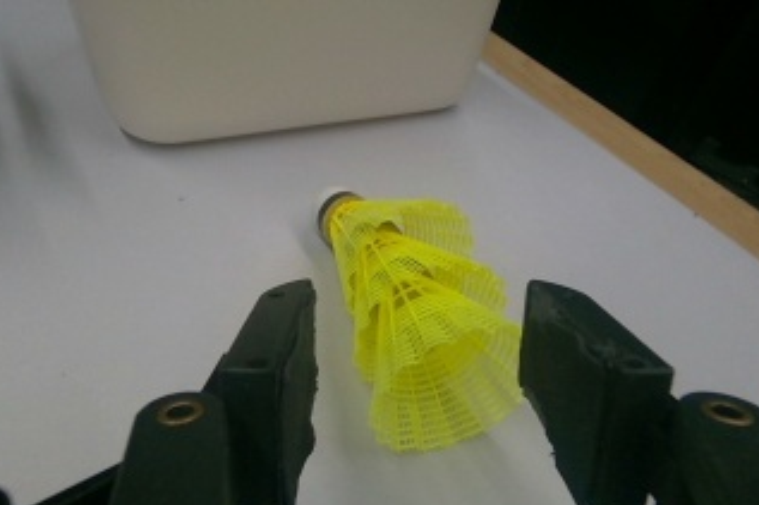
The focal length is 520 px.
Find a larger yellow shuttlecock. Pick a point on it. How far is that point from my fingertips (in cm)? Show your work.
Where the fingertips would meet: pixel (416, 317), depth ~ 11.2 cm
Larger yellow shuttlecock: pixel (436, 341), depth ~ 17.5 cm
Ahead = object depth - fingertip depth = 17.5 - 11.2 = 6.3 cm
Right of the fingertips ~ 1.2 cm
Down from the fingertips ~ 1.2 cm
Distance = sqrt(ahead**2 + right**2 + down**2) = sqrt(6.3**2 + 1.2**2 + 1.2**2) = 6.5 cm
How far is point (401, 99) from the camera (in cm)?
34.2
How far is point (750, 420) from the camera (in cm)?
6.5
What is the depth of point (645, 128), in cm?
134.5
